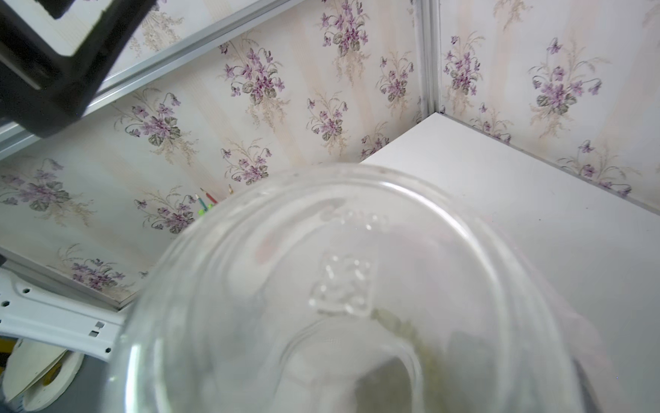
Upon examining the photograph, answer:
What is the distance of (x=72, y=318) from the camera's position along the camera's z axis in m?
0.351

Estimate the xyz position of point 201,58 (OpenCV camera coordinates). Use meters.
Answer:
(-0.244, -0.263, 0.498)

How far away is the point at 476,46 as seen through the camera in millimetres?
564

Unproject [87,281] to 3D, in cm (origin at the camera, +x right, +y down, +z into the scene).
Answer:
(-57.7, 16.7, 64.0)

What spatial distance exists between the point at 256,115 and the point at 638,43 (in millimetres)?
668

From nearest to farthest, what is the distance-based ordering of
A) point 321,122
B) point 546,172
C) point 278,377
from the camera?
point 278,377 < point 546,172 < point 321,122

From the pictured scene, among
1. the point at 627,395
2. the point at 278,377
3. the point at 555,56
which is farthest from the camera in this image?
the point at 555,56

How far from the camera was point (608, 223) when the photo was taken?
39.6cm

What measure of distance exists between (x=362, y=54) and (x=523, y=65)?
1.139ft

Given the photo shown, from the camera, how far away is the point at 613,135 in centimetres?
41.2

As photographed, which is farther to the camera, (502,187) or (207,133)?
(207,133)

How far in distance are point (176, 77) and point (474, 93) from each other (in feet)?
2.220

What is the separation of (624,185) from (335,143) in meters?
0.610

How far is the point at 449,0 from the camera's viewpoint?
1.857 feet

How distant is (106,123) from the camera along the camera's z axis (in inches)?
19.51

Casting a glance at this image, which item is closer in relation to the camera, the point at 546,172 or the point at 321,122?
the point at 546,172

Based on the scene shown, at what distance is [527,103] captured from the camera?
519 mm

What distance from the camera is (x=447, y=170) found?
23.24 inches

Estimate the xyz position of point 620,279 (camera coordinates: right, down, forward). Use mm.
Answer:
(428, 99, 346)

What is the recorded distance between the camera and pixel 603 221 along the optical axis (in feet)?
1.315

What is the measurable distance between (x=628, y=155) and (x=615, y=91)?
107 millimetres

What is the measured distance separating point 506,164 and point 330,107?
436 mm

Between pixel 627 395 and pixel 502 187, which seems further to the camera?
pixel 502 187
